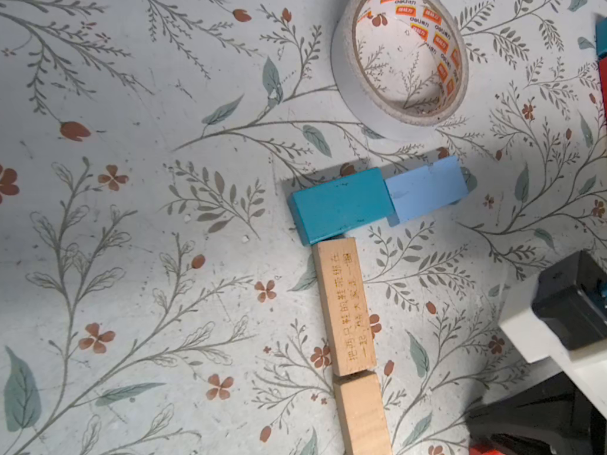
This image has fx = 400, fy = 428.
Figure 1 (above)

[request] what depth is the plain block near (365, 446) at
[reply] 217 mm, roughly.
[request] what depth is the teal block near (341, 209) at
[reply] Roughly 237 mm from the viewpoint.
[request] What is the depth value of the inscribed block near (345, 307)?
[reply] Somewhere near 229 mm.
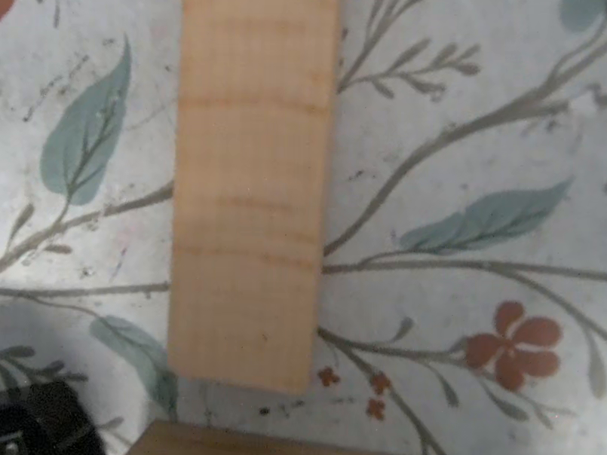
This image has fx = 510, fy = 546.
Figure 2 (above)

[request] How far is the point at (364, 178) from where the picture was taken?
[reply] Maybe 93 mm.
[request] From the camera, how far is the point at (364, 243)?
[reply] Roughly 95 mm.
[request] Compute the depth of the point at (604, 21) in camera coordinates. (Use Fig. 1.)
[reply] It's about 336 mm away.
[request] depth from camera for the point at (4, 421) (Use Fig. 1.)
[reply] 196 mm from the camera.
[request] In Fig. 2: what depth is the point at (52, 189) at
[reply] Roughly 103 mm.
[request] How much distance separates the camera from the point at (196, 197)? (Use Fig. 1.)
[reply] About 232 mm.
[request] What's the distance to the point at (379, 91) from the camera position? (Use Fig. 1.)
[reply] The camera is 247 mm from the point at (379, 91).
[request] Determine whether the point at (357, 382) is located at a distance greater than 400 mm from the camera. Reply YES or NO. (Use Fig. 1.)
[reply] NO.
